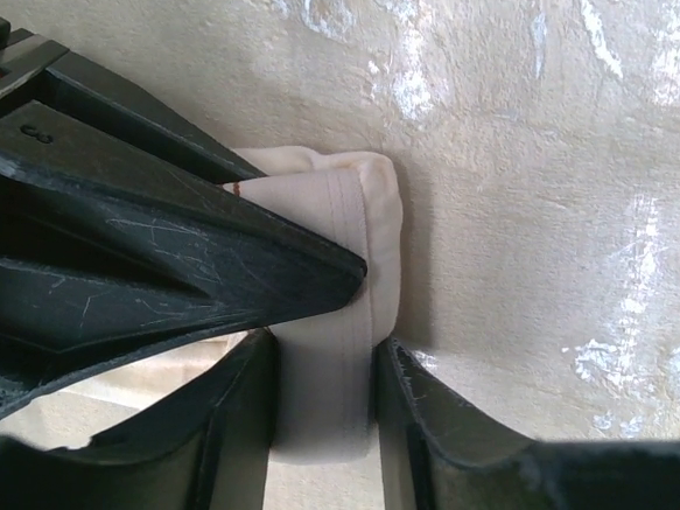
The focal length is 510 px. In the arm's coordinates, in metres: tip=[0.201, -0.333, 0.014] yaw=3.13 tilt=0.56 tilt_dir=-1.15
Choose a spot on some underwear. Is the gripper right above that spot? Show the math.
Underwear: pixel (324, 374)
Spot straight below the gripper: (327, 336)
Gap right in the picture ≈ 0.005 m
Gap up in the picture ≈ -0.001 m
Picture right, in the arm's axes = (cos(yaw), sin(yaw)) = (cos(3.13), sin(3.13)) = (-1.000, 0.012)
Picture up, in the arm's axes = (-sin(yaw), cos(yaw)) = (-0.012, -1.000)
Move = gap right × picture right + gap up × picture up = 0.005 × (-1.000, 0.012) + (-0.001) × (-0.012, -1.000) = (-0.005, 0.001) m
Goal = tip + move = (0.201, -0.333) + (-0.005, 0.001) = (0.196, -0.332) m
Length of the move = √((-0.005)² + 0.001²) = 0.005 m
Lined up (within 0.02 m)? 0.005 < 0.02, so yes
